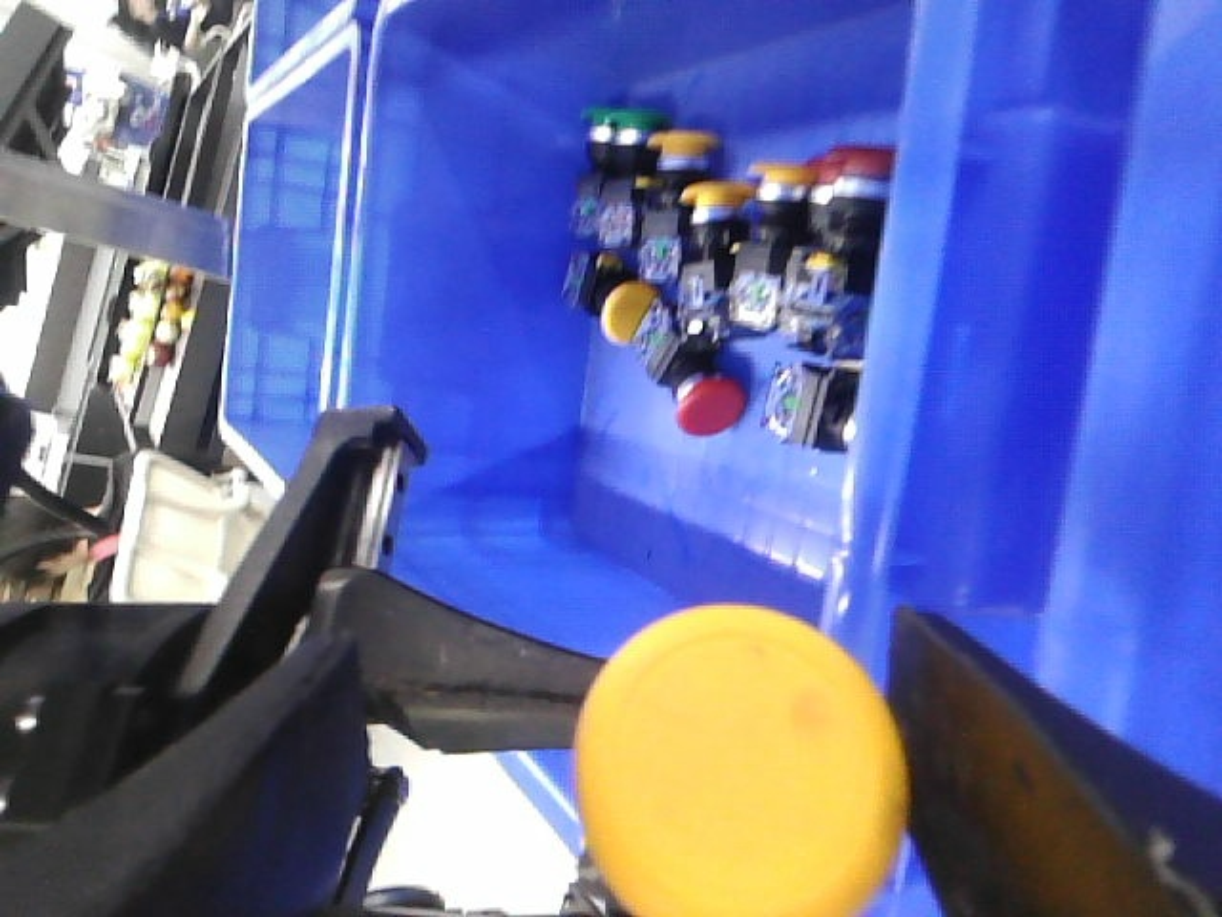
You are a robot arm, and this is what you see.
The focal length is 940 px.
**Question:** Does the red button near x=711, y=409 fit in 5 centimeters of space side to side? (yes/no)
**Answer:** yes

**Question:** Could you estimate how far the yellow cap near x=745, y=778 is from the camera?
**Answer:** about 9.9 centimeters

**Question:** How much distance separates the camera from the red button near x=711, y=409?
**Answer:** about 47.5 centimeters

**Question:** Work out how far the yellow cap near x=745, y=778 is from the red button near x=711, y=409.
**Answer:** about 38.1 centimeters

